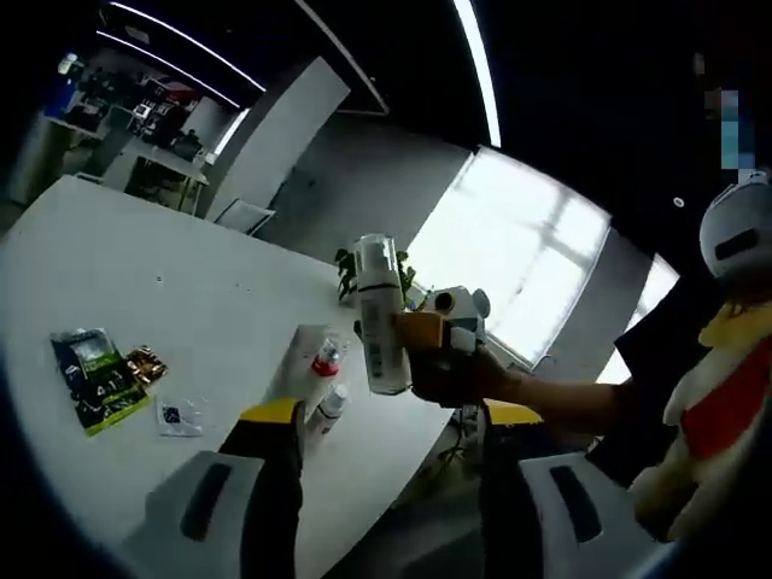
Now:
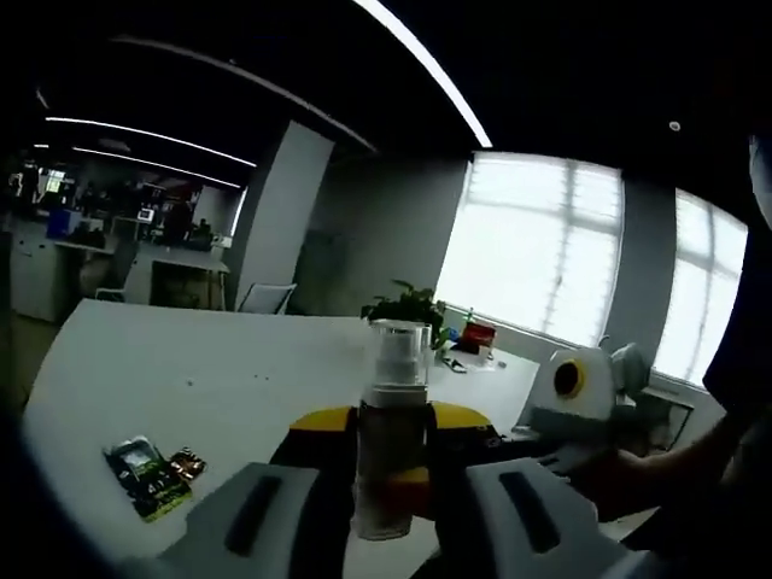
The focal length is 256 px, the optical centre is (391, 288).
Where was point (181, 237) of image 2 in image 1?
[169, 141]
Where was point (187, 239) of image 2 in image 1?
[174, 144]
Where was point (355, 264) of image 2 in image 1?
[329, 213]
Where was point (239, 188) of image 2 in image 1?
[238, 109]
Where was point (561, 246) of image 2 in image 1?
[532, 260]
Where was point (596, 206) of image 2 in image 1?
[576, 237]
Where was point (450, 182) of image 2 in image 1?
[447, 166]
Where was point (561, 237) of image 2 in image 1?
[535, 251]
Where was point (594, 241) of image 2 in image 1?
[563, 267]
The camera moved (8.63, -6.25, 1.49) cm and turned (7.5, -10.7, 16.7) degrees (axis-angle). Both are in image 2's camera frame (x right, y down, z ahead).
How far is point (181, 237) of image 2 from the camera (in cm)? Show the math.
Same point in image 1: (169, 141)
Lens distortion: too large to triangulate
Estimated depth ≈ 307.5 cm
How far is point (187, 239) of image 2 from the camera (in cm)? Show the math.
Same point in image 1: (174, 144)
Lens distortion: too large to triangulate
Estimated depth ≈ 290.5 cm
